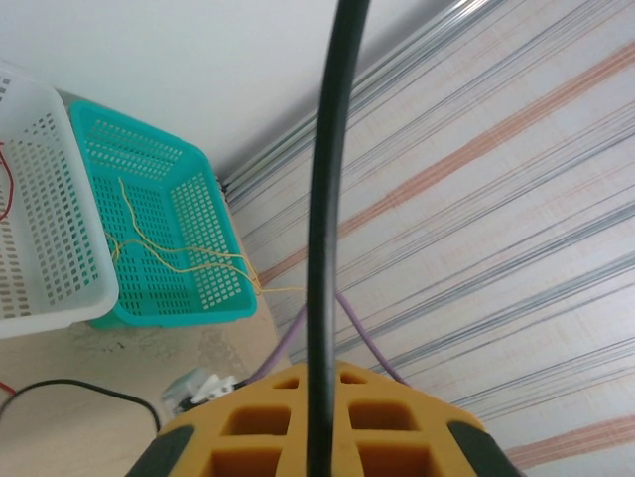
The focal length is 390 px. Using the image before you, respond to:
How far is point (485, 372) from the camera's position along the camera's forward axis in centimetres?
71.2

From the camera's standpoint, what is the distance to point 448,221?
76.0 cm

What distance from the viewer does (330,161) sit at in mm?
51

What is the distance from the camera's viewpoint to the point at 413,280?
0.79 meters

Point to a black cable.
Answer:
(325, 199)

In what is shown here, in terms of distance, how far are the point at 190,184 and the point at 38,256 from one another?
1.036 ft

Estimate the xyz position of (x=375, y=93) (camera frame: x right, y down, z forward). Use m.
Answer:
(0.136, -0.311, 0.845)

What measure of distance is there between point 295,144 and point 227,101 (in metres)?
0.18

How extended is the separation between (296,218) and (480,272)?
0.42 metres

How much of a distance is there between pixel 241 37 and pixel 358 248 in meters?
0.47

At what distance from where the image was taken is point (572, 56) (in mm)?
675

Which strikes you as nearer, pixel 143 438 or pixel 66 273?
pixel 66 273

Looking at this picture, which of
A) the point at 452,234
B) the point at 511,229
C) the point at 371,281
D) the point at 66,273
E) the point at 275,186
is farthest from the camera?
the point at 275,186

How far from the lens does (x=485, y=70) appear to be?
2.436ft

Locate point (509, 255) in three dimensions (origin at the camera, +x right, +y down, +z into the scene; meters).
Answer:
(0.360, 0.036, 0.706)

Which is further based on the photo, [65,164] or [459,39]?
[459,39]

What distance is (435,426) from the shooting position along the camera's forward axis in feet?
0.20

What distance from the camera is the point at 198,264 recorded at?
700mm
